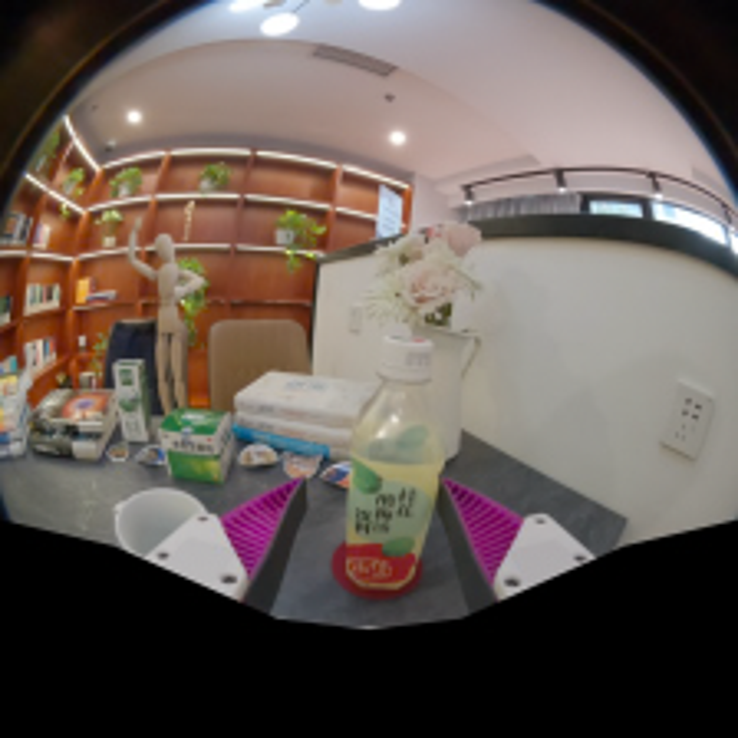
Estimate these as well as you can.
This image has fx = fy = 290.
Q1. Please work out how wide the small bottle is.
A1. 47 millimeters.

